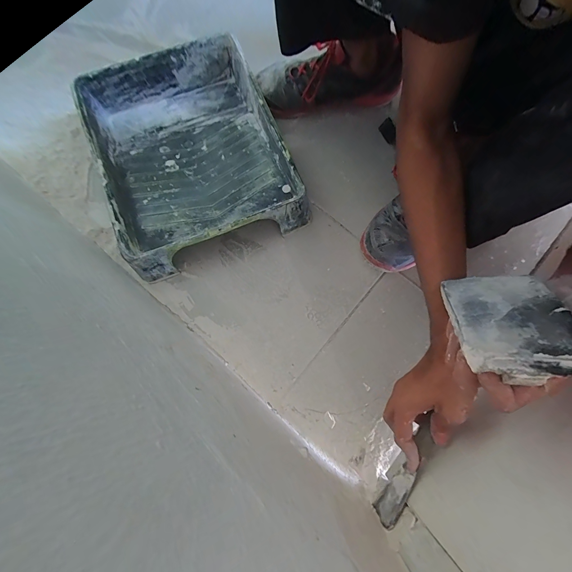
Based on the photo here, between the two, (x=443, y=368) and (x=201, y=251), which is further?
(x=201, y=251)

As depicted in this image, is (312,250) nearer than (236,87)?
Yes

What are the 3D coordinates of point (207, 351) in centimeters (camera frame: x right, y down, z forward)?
(-11.4, 9.6, 40.9)

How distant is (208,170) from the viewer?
463mm

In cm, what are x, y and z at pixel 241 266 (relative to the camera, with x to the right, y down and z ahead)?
(-7.3, -3.2, 46.3)

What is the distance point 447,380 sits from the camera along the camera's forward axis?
0.292 meters

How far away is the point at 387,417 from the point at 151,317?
1.087ft

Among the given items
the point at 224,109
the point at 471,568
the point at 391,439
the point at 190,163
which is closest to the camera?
the point at 471,568

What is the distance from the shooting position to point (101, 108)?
0.508 meters

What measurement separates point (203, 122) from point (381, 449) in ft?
2.027

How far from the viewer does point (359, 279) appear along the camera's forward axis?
46.4 centimetres

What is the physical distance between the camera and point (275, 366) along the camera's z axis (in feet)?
1.424

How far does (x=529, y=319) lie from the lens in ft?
0.657

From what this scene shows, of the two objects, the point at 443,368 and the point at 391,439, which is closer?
the point at 443,368

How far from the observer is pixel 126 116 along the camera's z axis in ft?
1.715

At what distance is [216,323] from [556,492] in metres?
0.403

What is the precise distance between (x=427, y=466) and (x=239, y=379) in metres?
0.259

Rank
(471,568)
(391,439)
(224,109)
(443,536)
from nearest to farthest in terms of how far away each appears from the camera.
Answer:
1. (471,568)
2. (443,536)
3. (391,439)
4. (224,109)

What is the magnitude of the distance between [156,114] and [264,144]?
223 millimetres

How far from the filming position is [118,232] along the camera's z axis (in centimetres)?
39.8

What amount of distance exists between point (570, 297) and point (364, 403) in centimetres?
28.1

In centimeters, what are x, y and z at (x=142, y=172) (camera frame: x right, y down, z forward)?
(-23.8, -18.8, 46.6)

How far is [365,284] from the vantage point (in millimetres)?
463
